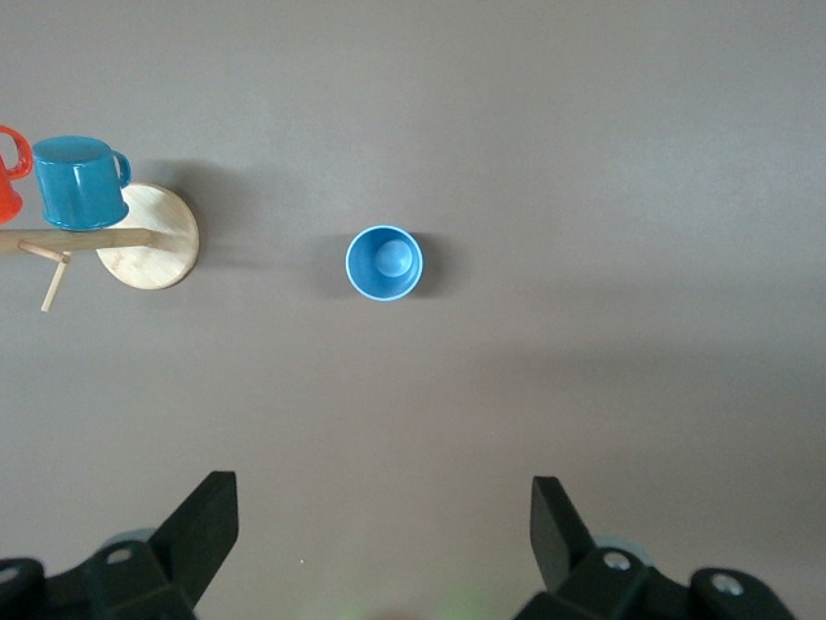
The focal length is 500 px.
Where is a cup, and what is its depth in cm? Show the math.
Position in the image: (84, 175)
Endpoints: (79, 137), (89, 229)
Size in pixels = √((89 - 79)² + (229 - 137)²) = 93 px
True size ≈ 8.9 cm
Depth = focal length · true size / size in pixels = 500 · 8.9 / 93 = 47.8 cm
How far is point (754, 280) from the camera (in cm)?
60.4
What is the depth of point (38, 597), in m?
0.100
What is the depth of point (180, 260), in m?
0.615
